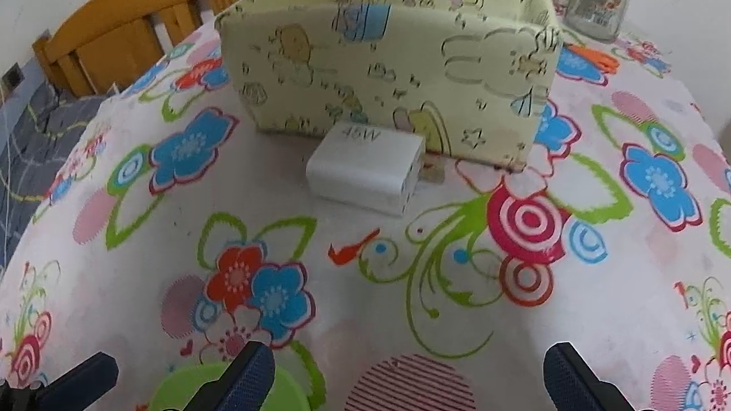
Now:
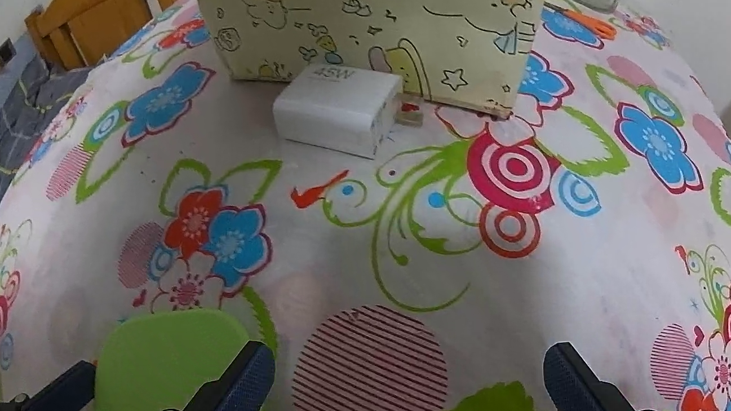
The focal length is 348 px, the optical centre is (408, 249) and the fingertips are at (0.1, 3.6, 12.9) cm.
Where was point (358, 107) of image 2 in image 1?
[388, 171]
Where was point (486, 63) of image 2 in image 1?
[503, 124]
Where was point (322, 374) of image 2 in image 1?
out of view
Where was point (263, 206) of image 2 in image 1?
[303, 264]
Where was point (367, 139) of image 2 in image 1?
[397, 200]
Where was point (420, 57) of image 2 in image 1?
[441, 118]
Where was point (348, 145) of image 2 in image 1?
[378, 204]
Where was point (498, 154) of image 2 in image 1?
[514, 207]
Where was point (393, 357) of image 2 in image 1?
[429, 399]
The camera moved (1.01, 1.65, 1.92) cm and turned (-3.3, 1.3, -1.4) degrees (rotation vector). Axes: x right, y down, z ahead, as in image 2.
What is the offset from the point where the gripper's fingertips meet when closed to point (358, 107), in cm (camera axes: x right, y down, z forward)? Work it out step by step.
Match in image 1: (388, 171)
Lens distortion: too large to triangulate
Depth by eye: about 15.3 cm
Right of the camera: about -2.4 cm
Down from the camera: about -6.7 cm
From the fingertips = (right, down, depth) - fingertips = (-2.4, -6.7, 15.3) - (0.1, 3.6, 12.9) = (-2.5, -10.3, 2.4) cm
Between the fingers? no
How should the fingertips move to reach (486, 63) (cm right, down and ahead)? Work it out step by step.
Match in image 1: (503, 124)
Lens distortion: too large to triangulate
Depth by eye: about 15.4 cm
Right of the camera: about 3.9 cm
Down from the camera: about -9.3 cm
From the fingertips = (right, down, depth) - fingertips = (3.9, -9.3, 15.4) - (0.1, 3.6, 12.9) = (3.8, -12.9, 2.5) cm
Between the fingers? no
